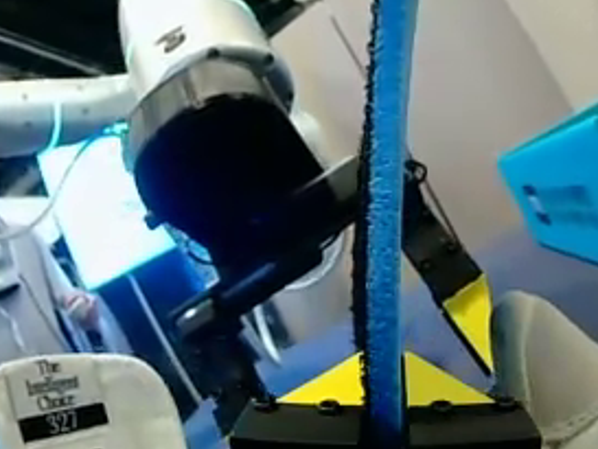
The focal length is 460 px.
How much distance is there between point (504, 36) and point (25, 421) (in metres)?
1.853

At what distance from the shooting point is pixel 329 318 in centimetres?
207.5

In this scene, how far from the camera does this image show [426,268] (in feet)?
0.579

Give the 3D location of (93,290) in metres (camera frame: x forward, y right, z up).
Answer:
(1.850, -0.899, -0.291)

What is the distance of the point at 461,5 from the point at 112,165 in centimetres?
159.2

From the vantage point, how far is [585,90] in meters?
1.483

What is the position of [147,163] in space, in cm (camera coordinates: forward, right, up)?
(16.5, -5.7, 2.2)

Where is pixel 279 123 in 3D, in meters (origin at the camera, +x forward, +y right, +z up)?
(0.179, -0.008, 0.039)

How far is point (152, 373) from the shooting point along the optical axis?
15.5 cm

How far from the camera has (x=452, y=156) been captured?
1757 millimetres

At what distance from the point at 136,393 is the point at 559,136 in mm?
357

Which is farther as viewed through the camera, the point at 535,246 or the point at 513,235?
the point at 513,235

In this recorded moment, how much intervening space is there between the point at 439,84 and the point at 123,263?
1496mm

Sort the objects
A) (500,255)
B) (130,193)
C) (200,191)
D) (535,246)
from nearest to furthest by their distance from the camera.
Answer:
(200,191)
(535,246)
(500,255)
(130,193)

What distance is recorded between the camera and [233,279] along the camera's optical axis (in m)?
0.215

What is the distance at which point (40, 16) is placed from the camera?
4367 millimetres

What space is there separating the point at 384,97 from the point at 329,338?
2.569ft

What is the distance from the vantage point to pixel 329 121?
1.999m

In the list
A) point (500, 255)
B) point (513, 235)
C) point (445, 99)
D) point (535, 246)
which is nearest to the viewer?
point (535, 246)

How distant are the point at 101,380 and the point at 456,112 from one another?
1.780 metres

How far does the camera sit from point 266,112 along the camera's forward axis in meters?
0.173

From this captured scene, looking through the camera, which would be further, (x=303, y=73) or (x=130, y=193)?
(x=303, y=73)

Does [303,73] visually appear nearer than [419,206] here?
No
